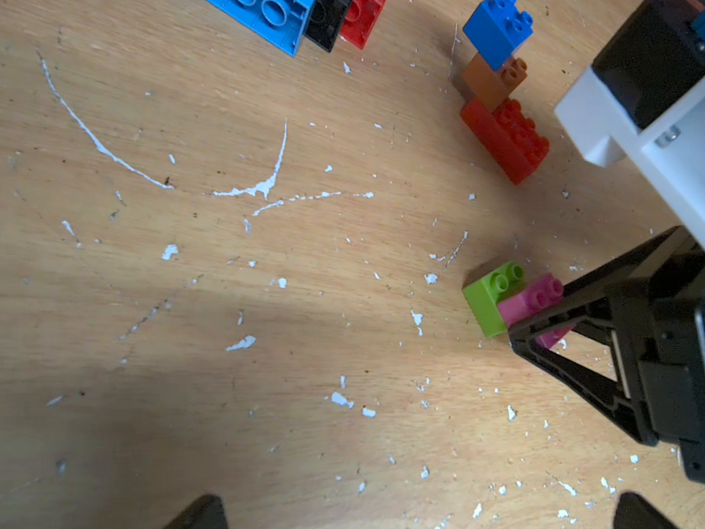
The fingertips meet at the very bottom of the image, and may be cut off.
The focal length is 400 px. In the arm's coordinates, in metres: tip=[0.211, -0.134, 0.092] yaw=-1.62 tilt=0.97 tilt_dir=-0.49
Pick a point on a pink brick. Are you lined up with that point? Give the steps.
Pink brick: pixel (537, 296)
Where the gripper would land if lowered straight down: (299, 488)
Error right in the picture: about 0.100 m
Error up in the picture: about 0.082 m
Picture right, in the arm's axes = (cos(yaw), sin(yaw)) = (cos(-1.62), sin(-1.62)) = (-0.049, -0.999)
Picture up, in the arm's axes = (-sin(yaw), cos(yaw)) = (0.999, -0.049)
Move = error right * picture right + error up * picture up = 0.100 * (-0.049, -0.999) + 0.082 * (0.999, -0.049) = (0.077, -0.104) m
New position = tip + move = (0.211, -0.134) + (0.077, -0.104) = (0.288, -0.238) m
Distance to move = sqrt(0.077^2 + (-0.104)^2) = 0.129 m
Lined up (within 0.02 m)? 0.129 >= 0.02, so no
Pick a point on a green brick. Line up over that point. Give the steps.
Green brick: pixel (493, 296)
Where the gripper would land if lowered straight down: (299, 488)
Error right in the picture: about 0.093 m
Error up in the picture: about 0.089 m
Picture right, in the arm's axes = (cos(yaw), sin(yaw)) = (cos(-1.62), sin(-1.62)) = (-0.049, -0.999)
Picture up, in the arm's axes = (-sin(yaw), cos(yaw)) = (0.999, -0.049)
Move = error right * picture right + error up * picture up = 0.093 * (-0.049, -0.999) + 0.089 * (0.999, -0.049) = (0.084, -0.097) m
New position = tip + move = (0.211, -0.134) + (0.084, -0.097) = (0.295, -0.231) m
Distance to move = sqrt(0.084^2 + (-0.097)^2) = 0.128 m
Lined up to begin with (within 0.02 m)? 0.128 >= 0.02, so no
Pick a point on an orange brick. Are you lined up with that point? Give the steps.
Orange brick: pixel (493, 78)
Where the gripper would land if lowered straight down: (299, 488)
Error right in the picture: about 0.092 m
Error up in the picture: about 0.223 m
Picture right, in the arm's axes = (cos(yaw), sin(yaw)) = (cos(-1.62), sin(-1.62)) = (-0.049, -0.999)
Picture up, in the arm's axes = (-sin(yaw), cos(yaw)) = (0.999, -0.049)
Move = error right * picture right + error up * picture up = 0.092 * (-0.049, -0.999) + 0.223 * (0.999, -0.049) = (0.218, -0.103) m
New position = tip + move = (0.211, -0.134) + (0.218, -0.103) = (0.429, -0.237) m
Distance to move = sqrt(0.218^2 + (-0.103)^2) = 0.241 m
Lined up (within 0.02 m)? 0.241 >= 0.02, so no
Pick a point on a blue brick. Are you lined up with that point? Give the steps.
Blue brick: pixel (499, 25)
Where the gripper would land if lowered straight down: (299, 488)
Error right in the picture: about 0.078 m
Error up in the picture: about 0.233 m
Picture right, in the arm's axes = (cos(yaw), sin(yaw)) = (cos(-1.62), sin(-1.62)) = (-0.049, -0.999)
Picture up, in the arm's axes = (-sin(yaw), cos(yaw)) = (0.999, -0.049)
Move = error right * picture right + error up * picture up = 0.078 * (-0.049, -0.999) + 0.233 * (0.999, -0.049) = (0.229, -0.089) m
New position = tip + move = (0.211, -0.134) + (0.229, -0.089) = (0.440, -0.223) m
Distance to move = sqrt(0.229^2 + (-0.089)^2) = 0.246 m
Lined up (within 0.02 m)? 0.246 >= 0.02, so no
